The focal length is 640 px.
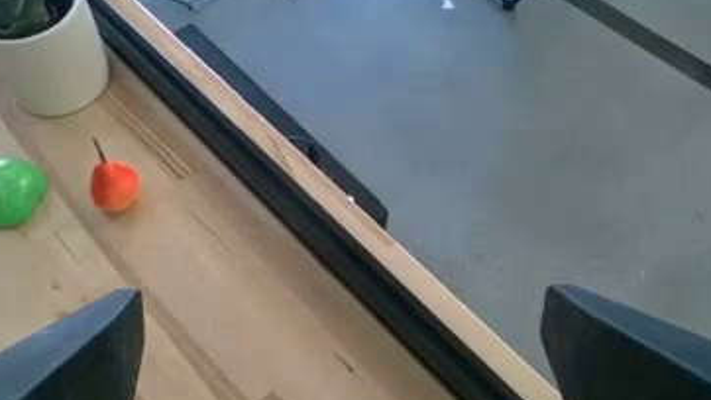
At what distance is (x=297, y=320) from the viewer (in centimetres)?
36.3

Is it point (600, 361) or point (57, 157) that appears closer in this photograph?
point (600, 361)

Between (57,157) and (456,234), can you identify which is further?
(456,234)

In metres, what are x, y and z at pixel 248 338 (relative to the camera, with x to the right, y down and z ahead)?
(-0.061, 0.078, 0.356)

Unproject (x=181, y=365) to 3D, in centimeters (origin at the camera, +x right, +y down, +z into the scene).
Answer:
(-9.7, 9.2, 34.6)

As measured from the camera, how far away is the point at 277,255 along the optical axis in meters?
0.384

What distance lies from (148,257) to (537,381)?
0.232 meters

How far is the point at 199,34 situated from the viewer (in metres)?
0.990

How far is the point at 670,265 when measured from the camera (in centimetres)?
137.8

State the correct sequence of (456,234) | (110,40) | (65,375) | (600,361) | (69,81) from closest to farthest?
(65,375) < (600,361) < (69,81) < (110,40) < (456,234)

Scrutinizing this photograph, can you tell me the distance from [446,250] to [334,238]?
102.0 centimetres

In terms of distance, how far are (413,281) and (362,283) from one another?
0.029m

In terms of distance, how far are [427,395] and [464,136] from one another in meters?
1.238

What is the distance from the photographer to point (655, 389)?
0.083 meters

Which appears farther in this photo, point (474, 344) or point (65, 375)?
point (474, 344)

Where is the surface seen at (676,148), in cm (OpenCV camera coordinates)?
(73.8, -12.0, 154.3)

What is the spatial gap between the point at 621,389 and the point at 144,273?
0.329 meters

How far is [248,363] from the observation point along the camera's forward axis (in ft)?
1.144

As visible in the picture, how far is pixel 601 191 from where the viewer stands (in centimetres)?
146.8

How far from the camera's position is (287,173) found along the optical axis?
39.5cm

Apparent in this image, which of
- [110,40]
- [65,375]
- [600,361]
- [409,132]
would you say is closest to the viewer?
[65,375]

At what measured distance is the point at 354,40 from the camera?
1686 millimetres

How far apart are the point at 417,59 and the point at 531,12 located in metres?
0.364
